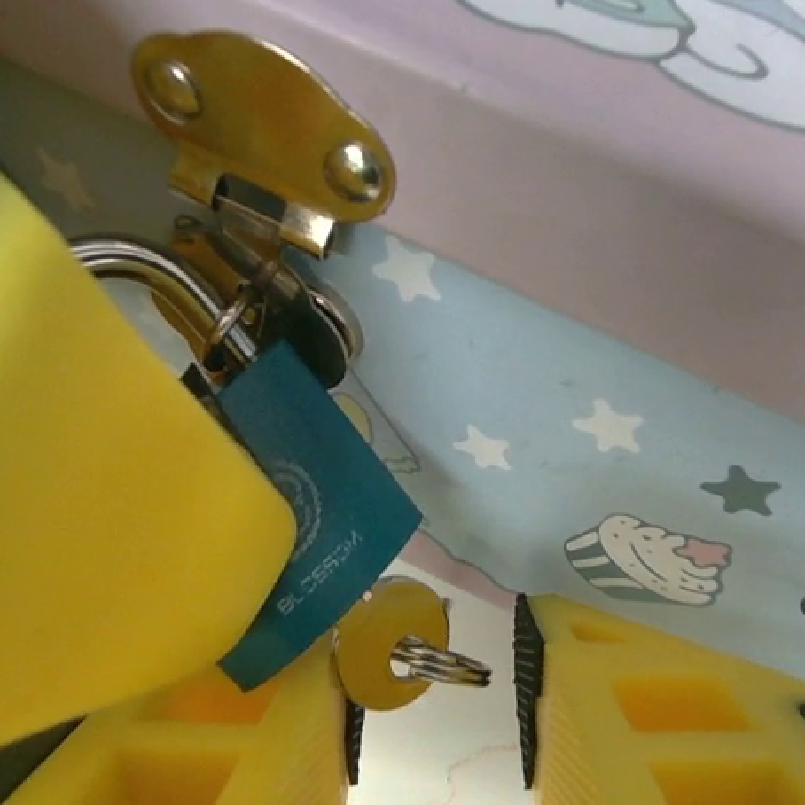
Query: Which horizontal direction does the cartoon tin @ column 667, row 415 take toward the brass hasp @ column 268, row 132 in this image, right or left?
[1] left [2] right
Result: [1] left
Query: Which way, left or right, should the cartoon tin @ column 667, row 415 be dragged across the image to reach the brass key @ column 383, row 644?
[1] right [2] left
Result: [2] left
Query: Given that the cartoon tin @ column 667, row 415 won't move, must the teal tag @ column 312, row 504 go left or right to reach it?
[1] right [2] left
Result: [1] right
Query: Up or down in the image: which way must the cartoon tin @ column 667, row 415 move to reach the brass hasp @ column 268, row 132?
[1] down [2] up
Result: [2] up
Query: If someone slid the brass key @ column 383, row 644 over to the brass hasp @ column 268, row 132, would it travel up or down in the frame?
[1] up [2] down
Result: [1] up
Query: Where is the teal tag @ column 312, row 504 vertically in the frame compared to the brass hasp @ column 268, row 132, up or down?
[1] up [2] down
Result: [2] down
